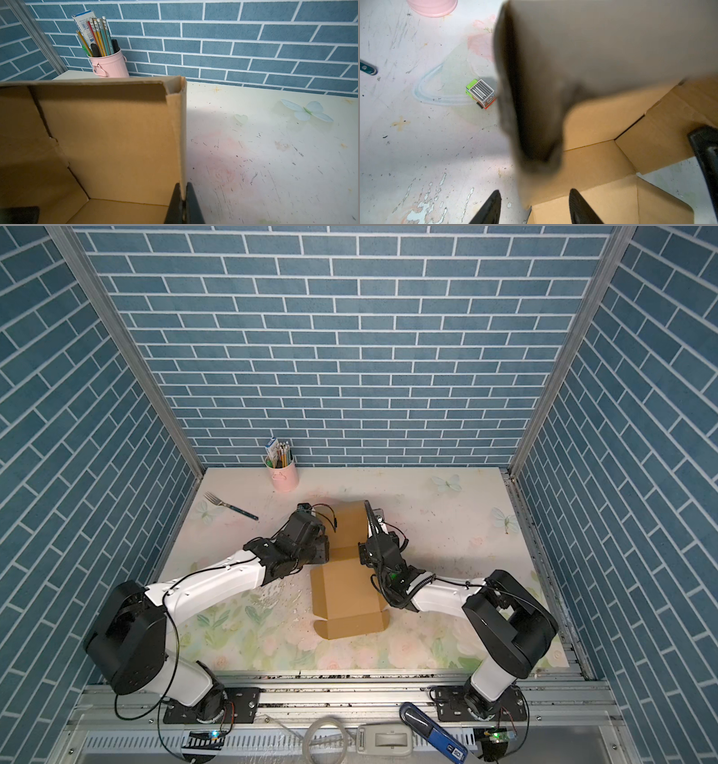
Question: Which way is the small green block near (x=480, y=92) from the hand, and how far along each of the hand's axes? (in inches)
Answer: left 3; up 2; forward 5

